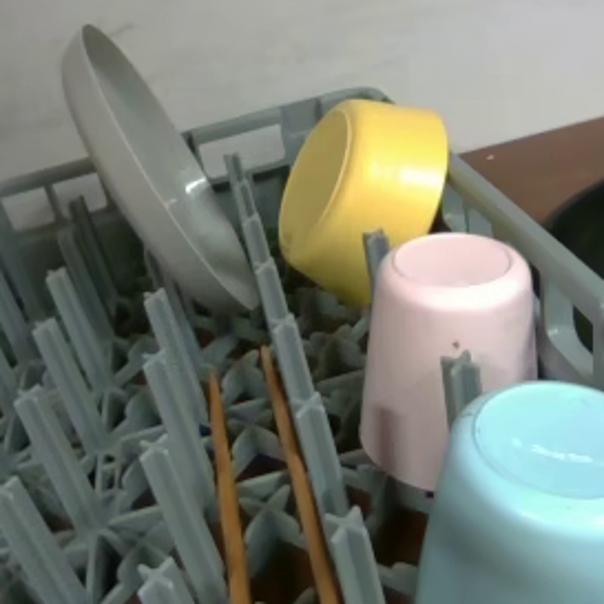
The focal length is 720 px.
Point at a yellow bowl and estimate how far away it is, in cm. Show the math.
Pixel: (366, 184)
Opposite edges: (327, 288), (395, 107)
Size in pixels = sqrt((395 - 327)**2 + (288 - 107)**2) = 193 px
True size ~ 10.2 cm
Distance from the camera = focal length * true size / size in pixels = 720 * 10.2 / 193 = 38.1 cm
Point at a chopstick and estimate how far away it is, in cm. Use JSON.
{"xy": [233, 532], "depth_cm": 29.1}
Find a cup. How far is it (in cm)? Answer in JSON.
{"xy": [556, 454], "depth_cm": 18.1}
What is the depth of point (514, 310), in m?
0.26
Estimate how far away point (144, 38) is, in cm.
55.7
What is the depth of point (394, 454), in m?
0.29
